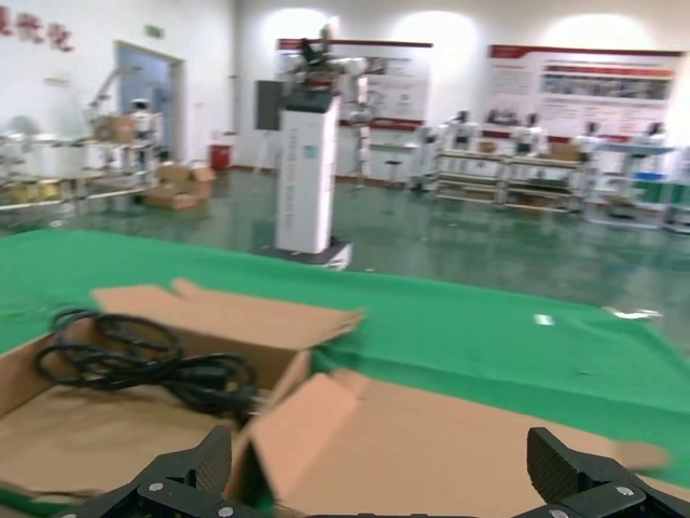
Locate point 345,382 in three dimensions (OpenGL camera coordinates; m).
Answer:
(-0.002, -0.128, -0.448)

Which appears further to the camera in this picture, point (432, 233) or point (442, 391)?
point (432, 233)

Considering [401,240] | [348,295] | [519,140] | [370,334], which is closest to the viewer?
[370,334]

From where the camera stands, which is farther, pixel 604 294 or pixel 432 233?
pixel 432 233

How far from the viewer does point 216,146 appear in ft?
22.671

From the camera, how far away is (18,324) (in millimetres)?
526

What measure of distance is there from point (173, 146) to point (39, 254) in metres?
6.205

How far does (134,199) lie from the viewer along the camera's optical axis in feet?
16.662

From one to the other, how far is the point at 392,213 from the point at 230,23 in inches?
176.17

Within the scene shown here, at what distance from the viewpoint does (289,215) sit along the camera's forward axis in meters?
2.602

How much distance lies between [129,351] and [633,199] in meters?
6.424

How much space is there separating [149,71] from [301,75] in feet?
14.108

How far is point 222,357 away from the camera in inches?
15.77

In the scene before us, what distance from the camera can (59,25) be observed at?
15.182 ft

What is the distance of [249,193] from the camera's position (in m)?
5.874

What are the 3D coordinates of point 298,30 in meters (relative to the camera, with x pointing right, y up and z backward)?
(-0.758, 3.555, -6.464)

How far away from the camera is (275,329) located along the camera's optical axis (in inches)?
20.00

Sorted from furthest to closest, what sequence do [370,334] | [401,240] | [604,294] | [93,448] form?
[401,240] > [604,294] > [370,334] > [93,448]

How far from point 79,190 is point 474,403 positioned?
208.63 inches

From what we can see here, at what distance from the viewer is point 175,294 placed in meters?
0.661

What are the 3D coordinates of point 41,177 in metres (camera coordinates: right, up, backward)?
(-3.035, 0.834, -4.146)

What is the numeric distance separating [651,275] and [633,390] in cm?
391.1
